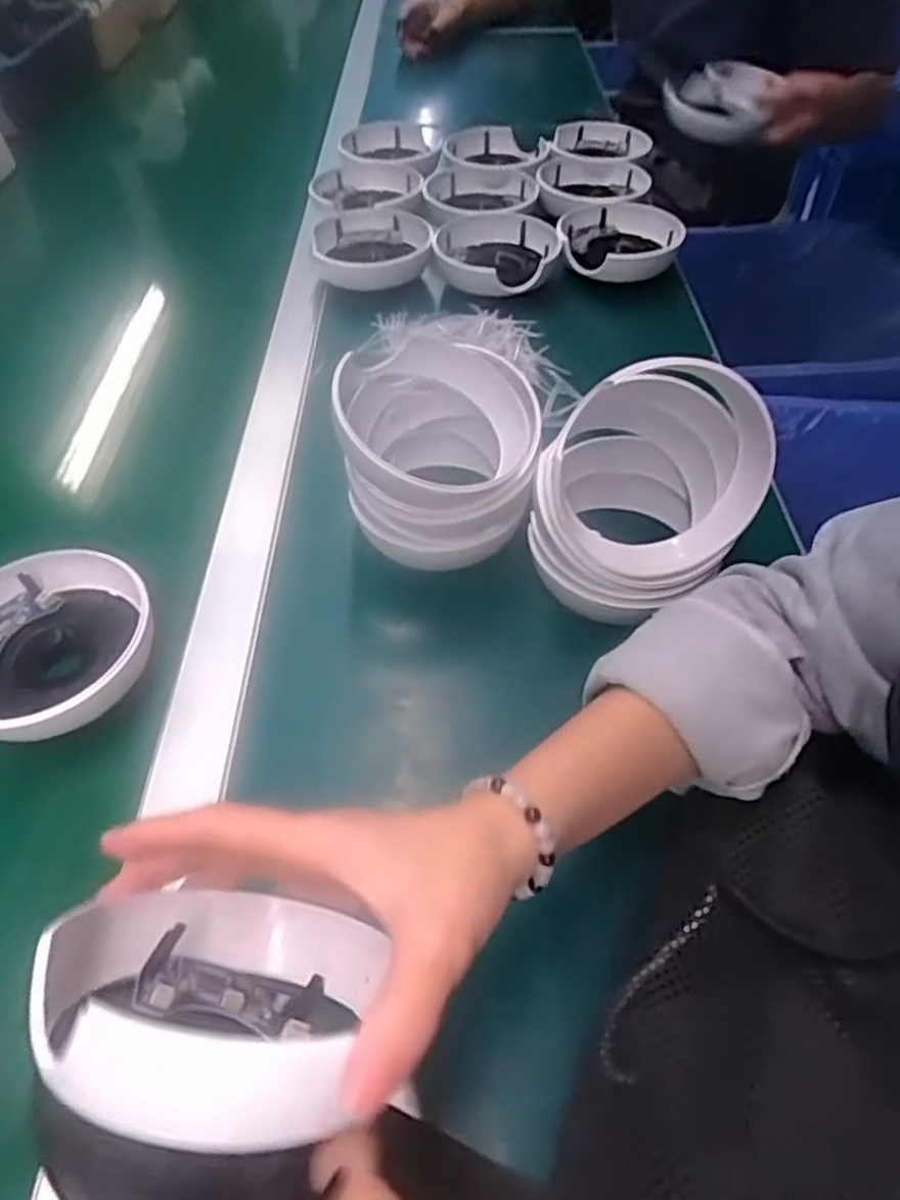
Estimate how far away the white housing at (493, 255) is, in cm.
70.1
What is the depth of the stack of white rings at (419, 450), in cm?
47.1
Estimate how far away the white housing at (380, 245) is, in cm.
72.0
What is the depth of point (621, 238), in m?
0.693
